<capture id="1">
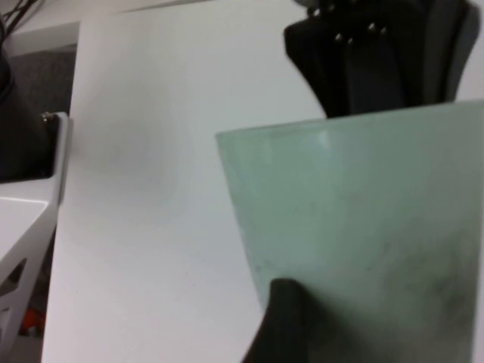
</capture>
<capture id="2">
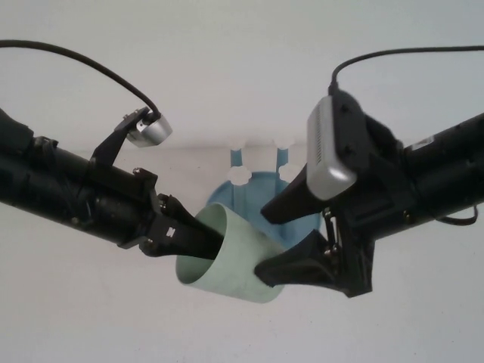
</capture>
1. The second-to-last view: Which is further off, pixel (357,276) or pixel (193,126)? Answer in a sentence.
Of pixel (357,276) and pixel (193,126), the camera is farther from pixel (193,126).
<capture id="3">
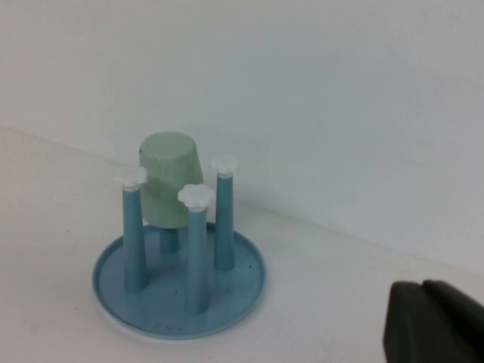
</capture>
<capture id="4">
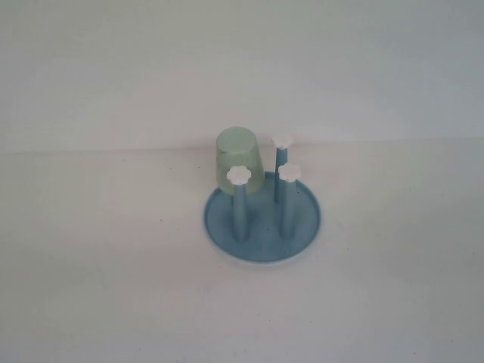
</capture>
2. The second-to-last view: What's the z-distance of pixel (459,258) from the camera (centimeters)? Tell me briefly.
Measured from the camera, pixel (459,258) is 51.9 centimeters away.
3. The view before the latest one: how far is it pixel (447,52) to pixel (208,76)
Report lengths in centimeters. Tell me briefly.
The distance from pixel (447,52) to pixel (208,76) is 26.1 centimeters.
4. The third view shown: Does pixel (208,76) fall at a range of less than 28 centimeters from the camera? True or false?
False
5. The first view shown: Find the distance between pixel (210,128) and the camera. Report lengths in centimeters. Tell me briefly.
Measured from the camera, pixel (210,128) is 47.6 centimeters away.
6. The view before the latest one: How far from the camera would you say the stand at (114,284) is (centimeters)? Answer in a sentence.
Looking through the camera, the stand at (114,284) is about 46.8 centimeters away.
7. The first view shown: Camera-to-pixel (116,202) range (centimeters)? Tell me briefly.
From the lens, pixel (116,202) is about 43.7 centimeters away.
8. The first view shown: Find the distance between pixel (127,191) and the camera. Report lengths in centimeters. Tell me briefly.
The picture puts pixel (127,191) at a depth of 44.2 centimeters.
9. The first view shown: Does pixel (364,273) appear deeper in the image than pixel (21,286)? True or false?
False
